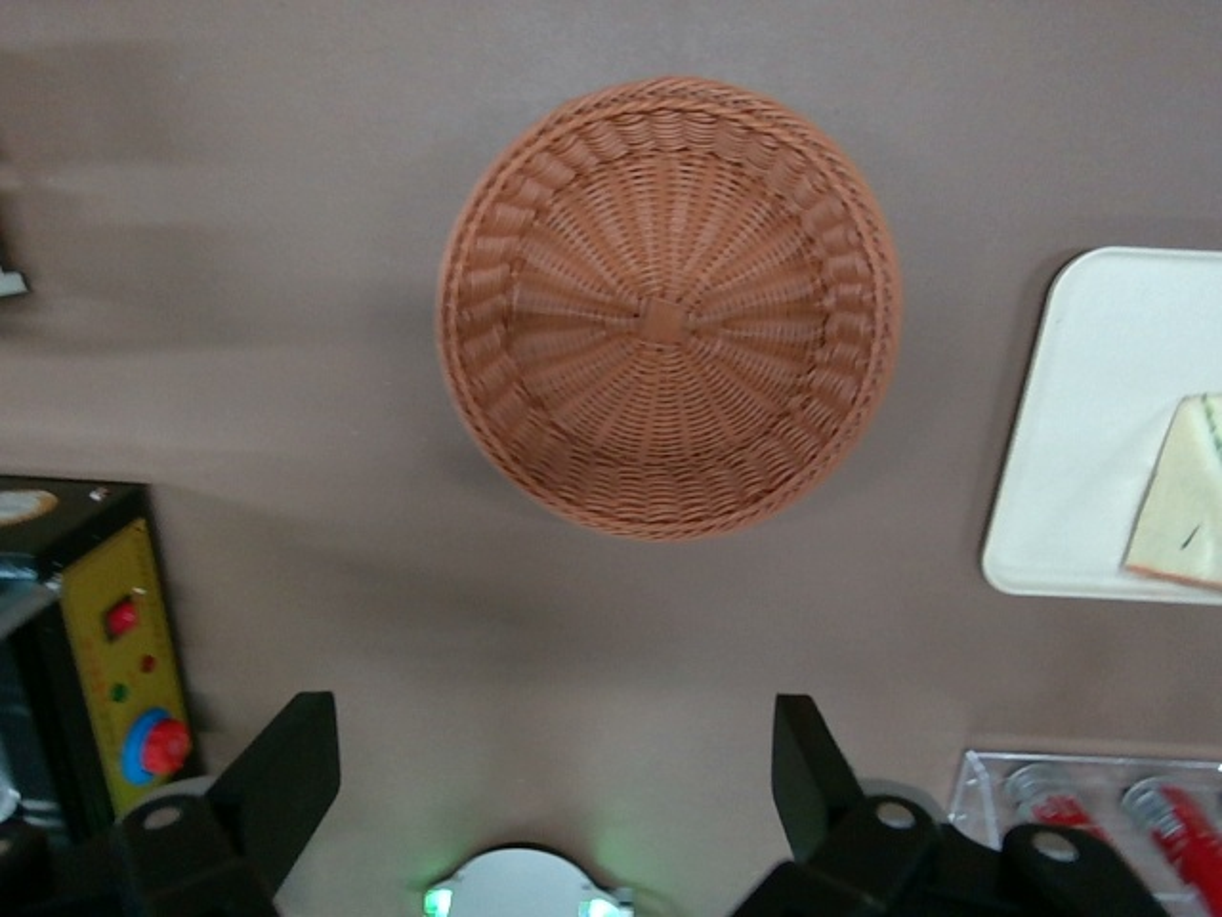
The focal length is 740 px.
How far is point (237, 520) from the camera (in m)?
0.59
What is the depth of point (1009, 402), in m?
0.54
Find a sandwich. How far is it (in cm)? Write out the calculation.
Location: (1180, 501)
Edges: (1172, 415), (1172, 579)
Size in pixels = 579 - 415 = 164 px
Real size: about 12.0 cm
Depth = focal length * real size / size in pixels = 740 * 12.0 / 164 = 54.1 cm
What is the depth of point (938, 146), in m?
0.47
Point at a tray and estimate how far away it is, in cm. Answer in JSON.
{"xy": [1089, 419], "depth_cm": 53.8}
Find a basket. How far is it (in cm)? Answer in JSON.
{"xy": [671, 306], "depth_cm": 50.9}
